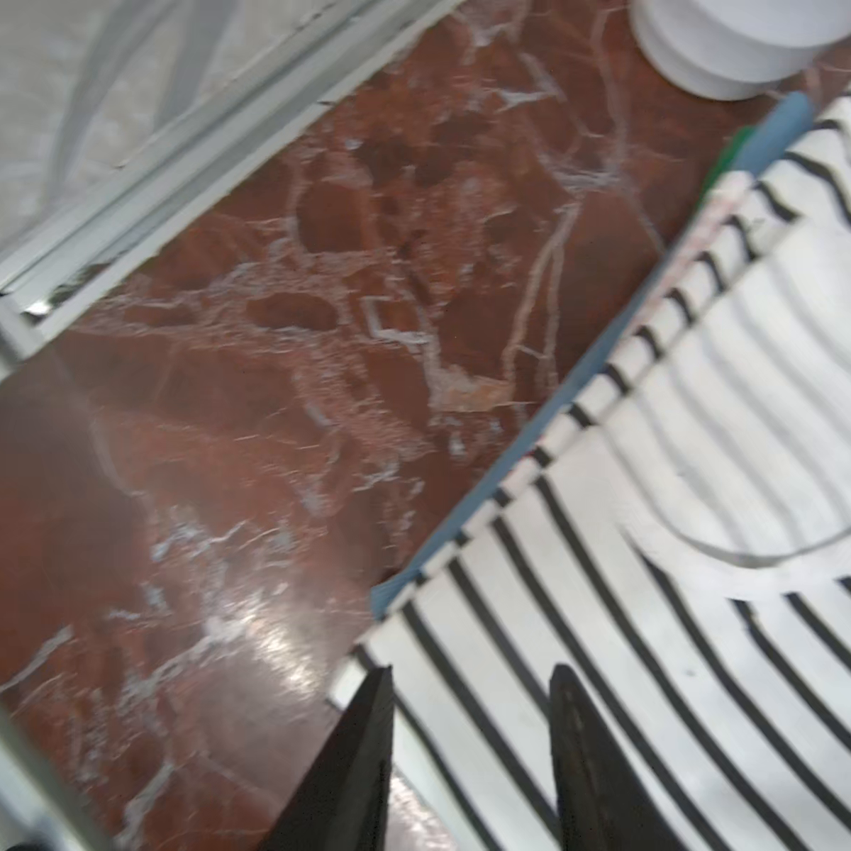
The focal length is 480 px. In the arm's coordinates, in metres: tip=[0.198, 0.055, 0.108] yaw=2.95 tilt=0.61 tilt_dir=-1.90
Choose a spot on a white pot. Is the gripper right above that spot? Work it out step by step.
White pot: at (725, 48)
Where the gripper would land: (452, 618)
Gap right in the image ≈ 0.116 m
Gap up in the image ≈ 0.212 m
Image right, in the arm's axes = (cos(yaw), sin(yaw)) = (cos(2.95), sin(2.95)) = (-0.982, 0.190)
Image up, in the arm's axes = (-sin(yaw), cos(yaw)) = (-0.190, -0.982)
Move = gap right × image right + gap up × image up = 0.116 × (-0.982, 0.190) + 0.212 × (-0.190, -0.982) = (-0.154, -0.186) m
Target = tip + move = (0.198, 0.055) + (-0.154, -0.186) = (0.044, -0.131) m
Distance to move = √((-0.154)² + (-0.186)²) = 0.241 m
Lined up (within 0.02 m)? 0.241 ≥ 0.02, so no
